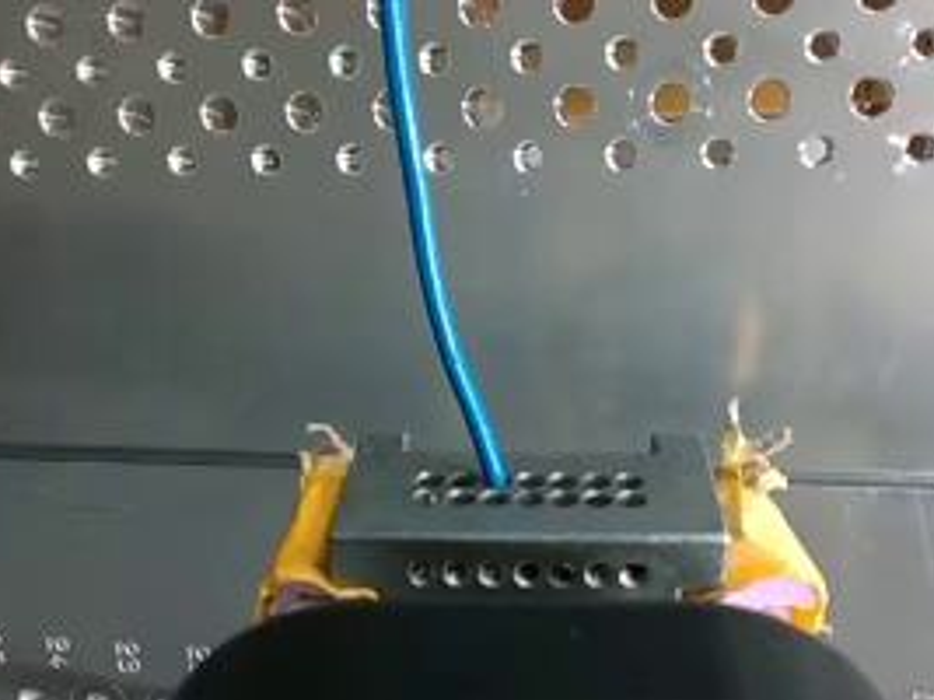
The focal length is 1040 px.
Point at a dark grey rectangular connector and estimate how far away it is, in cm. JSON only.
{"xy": [603, 526], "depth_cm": 11.9}
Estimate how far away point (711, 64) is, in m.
0.21
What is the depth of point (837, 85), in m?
0.21
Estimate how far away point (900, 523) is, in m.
0.23
